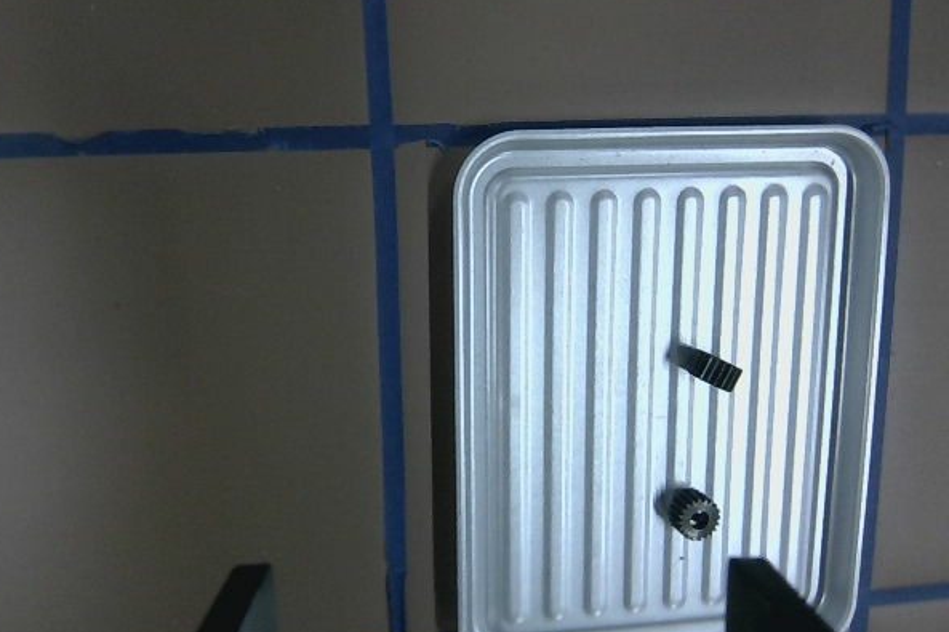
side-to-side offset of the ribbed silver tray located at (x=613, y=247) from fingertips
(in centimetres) right by 7
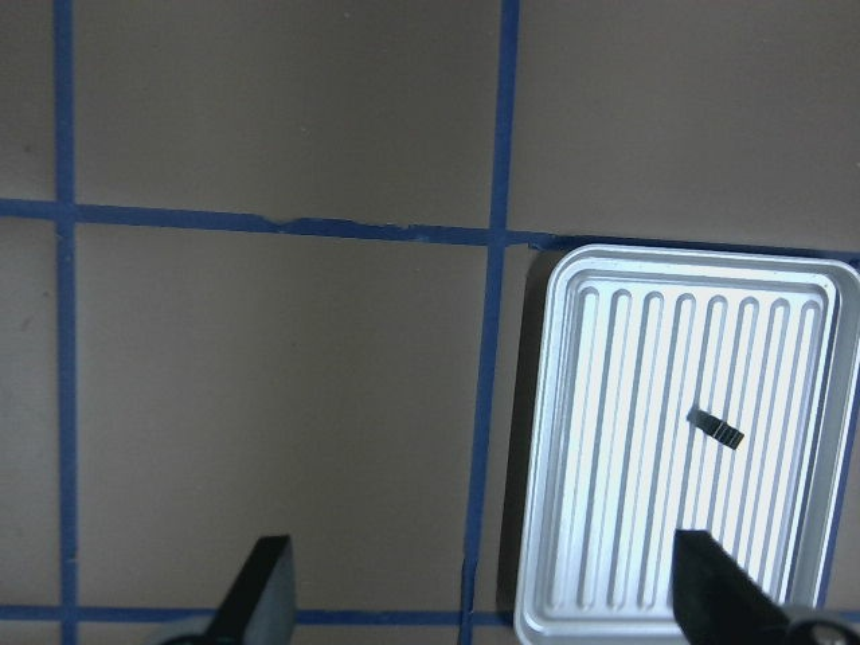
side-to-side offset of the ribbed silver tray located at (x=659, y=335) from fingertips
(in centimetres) right by 12
